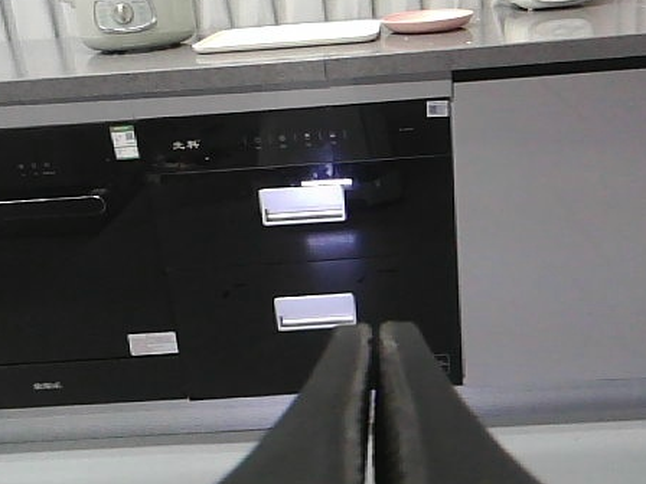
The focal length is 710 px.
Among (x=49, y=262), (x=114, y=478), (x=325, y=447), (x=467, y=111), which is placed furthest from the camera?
(x=114, y=478)

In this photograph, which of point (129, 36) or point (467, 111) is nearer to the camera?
point (467, 111)

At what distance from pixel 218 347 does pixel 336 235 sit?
36.7cm

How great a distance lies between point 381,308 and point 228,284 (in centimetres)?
31.7

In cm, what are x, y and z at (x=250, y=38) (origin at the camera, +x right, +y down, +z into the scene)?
(-15.8, -44.4, 154.8)

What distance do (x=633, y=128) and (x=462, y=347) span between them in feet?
1.85

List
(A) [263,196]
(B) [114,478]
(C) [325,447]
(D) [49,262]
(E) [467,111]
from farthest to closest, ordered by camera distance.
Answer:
(B) [114,478] → (D) [49,262] → (A) [263,196] → (E) [467,111] → (C) [325,447]

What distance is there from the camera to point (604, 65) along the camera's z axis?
1227mm

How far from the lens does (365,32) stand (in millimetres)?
1431

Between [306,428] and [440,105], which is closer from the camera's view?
[306,428]

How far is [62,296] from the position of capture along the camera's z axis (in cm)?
152.0

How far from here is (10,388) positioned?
1.63 m

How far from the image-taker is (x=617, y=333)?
1.45m

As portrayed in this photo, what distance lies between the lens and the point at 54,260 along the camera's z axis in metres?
1.49

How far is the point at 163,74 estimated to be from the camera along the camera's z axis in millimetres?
1303

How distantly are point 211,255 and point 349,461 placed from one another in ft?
4.60

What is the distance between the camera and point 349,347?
10.7cm

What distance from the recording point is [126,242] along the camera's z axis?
4.797 feet

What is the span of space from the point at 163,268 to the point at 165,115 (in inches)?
12.62

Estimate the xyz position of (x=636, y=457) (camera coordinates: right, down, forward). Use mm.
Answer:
(628, 432, 1430)

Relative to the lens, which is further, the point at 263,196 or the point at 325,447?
the point at 263,196

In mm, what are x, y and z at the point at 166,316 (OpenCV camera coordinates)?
(-323, 153, 1529)

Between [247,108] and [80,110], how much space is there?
0.31 meters
